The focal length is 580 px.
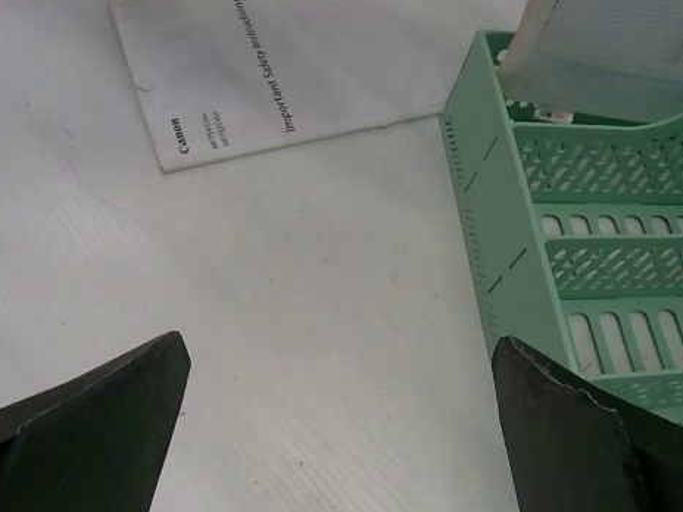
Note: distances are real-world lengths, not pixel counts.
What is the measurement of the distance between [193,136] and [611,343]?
0.325 meters

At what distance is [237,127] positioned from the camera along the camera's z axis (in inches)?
16.79

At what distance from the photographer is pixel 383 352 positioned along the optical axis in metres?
0.361

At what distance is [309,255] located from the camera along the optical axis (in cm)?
38.8

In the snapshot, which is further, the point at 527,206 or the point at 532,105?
the point at 532,105

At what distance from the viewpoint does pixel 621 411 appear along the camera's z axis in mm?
92

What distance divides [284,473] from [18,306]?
0.605ft

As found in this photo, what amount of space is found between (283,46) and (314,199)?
134 mm

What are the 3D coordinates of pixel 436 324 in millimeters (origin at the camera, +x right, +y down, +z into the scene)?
(63, 45, 377)

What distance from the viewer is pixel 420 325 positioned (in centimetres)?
37.4

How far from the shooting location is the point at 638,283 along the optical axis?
1.241 feet

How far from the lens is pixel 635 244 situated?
32.9 cm

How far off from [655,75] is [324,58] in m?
0.238

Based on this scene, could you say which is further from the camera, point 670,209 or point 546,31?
point 670,209

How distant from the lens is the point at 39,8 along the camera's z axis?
1.503 ft

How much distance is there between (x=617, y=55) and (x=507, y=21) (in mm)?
173

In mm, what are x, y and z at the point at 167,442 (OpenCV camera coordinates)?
(-42, 45, 138)

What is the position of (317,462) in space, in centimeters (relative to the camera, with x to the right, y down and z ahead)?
(-1.4, 11.8, 32.3)

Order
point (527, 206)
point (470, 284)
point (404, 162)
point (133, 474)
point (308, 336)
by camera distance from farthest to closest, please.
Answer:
point (404, 162) → point (470, 284) → point (308, 336) → point (527, 206) → point (133, 474)

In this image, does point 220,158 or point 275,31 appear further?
point 275,31

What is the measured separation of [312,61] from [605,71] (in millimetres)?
213

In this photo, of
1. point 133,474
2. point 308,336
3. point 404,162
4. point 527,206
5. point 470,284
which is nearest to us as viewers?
point 133,474

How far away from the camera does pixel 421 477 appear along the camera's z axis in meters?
0.326
